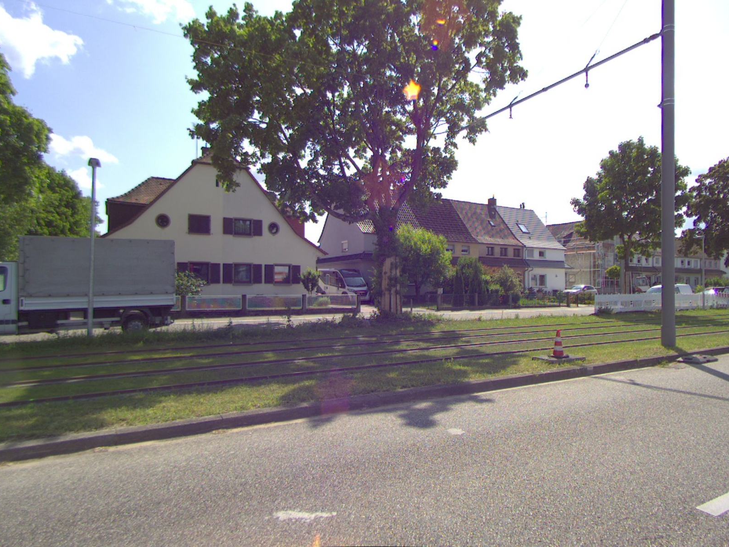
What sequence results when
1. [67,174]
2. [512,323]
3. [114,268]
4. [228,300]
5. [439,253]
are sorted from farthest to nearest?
[67,174] → [439,253] → [228,300] → [512,323] → [114,268]

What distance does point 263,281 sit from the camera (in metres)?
29.2

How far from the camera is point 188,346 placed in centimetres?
1080

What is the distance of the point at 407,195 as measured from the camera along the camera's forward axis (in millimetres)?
19280

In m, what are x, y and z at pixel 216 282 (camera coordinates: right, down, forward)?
(-9.09, 0.53, 27.80)

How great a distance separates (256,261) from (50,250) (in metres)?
16.8

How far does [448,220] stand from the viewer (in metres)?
44.7

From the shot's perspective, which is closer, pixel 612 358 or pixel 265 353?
pixel 612 358

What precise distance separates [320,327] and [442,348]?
4977mm

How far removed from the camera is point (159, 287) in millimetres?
13517

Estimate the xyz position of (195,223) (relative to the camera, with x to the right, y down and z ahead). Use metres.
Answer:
(-10.17, -2.90, 27.32)

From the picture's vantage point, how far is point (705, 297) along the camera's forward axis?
2927cm

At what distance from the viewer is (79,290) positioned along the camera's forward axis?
1256 centimetres

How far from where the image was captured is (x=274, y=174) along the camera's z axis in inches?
688

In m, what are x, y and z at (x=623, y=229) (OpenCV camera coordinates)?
(15.21, -2.44, 25.87)

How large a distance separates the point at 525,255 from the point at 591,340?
37467 mm

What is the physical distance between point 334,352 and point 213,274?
19950 millimetres

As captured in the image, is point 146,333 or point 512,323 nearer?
point 146,333

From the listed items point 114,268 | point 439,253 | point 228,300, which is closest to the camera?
point 114,268

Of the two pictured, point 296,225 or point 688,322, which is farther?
point 296,225

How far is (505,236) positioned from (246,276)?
94.5 feet

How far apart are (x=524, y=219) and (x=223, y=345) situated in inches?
1834

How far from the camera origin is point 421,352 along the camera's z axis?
9872 mm
